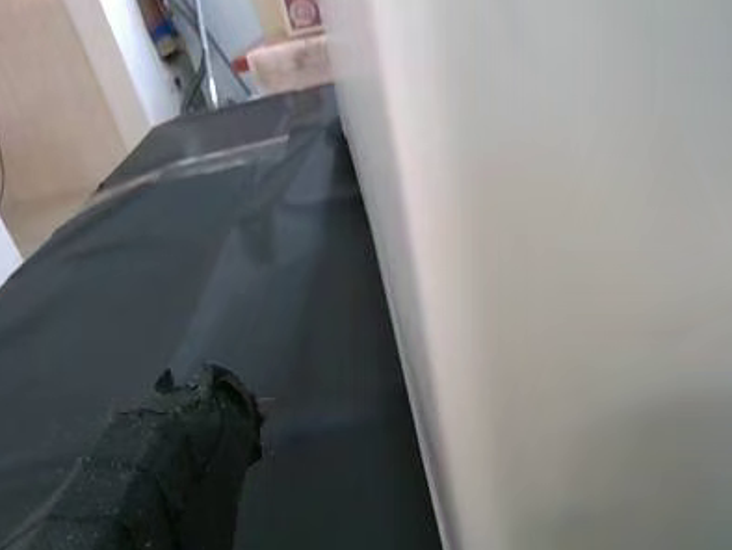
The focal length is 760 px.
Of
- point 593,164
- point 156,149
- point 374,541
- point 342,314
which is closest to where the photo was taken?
point 593,164

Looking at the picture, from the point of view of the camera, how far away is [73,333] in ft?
1.063

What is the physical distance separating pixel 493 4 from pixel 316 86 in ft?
2.010

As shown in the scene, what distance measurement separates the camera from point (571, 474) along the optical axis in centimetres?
6.0

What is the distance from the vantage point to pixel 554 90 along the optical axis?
49 mm

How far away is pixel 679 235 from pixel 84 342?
296 mm

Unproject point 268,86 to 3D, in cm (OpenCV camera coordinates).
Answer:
(-11.6, -22.8, 95.0)

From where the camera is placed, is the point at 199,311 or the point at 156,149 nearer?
the point at 199,311

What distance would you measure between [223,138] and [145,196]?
0.101 metres

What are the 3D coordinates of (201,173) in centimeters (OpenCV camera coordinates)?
(-10.2, -6.3, 49.2)

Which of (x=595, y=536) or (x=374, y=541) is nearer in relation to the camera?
(x=595, y=536)

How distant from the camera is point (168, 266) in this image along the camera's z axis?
0.366 meters

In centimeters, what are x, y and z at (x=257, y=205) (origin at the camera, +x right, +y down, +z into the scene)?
(-5.7, -3.7, 41.5)

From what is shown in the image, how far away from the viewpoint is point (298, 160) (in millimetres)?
471

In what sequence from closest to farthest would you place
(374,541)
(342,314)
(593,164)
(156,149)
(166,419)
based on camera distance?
1. (593,164)
2. (166,419)
3. (374,541)
4. (342,314)
5. (156,149)

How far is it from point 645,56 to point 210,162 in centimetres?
47.9

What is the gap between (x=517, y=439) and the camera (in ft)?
0.196

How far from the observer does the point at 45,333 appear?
0.331 m

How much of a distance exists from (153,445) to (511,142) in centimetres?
4.7

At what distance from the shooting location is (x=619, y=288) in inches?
2.12

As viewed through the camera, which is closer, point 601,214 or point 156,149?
point 601,214

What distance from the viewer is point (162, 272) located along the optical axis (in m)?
0.363

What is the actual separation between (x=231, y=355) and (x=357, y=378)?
0.188 feet
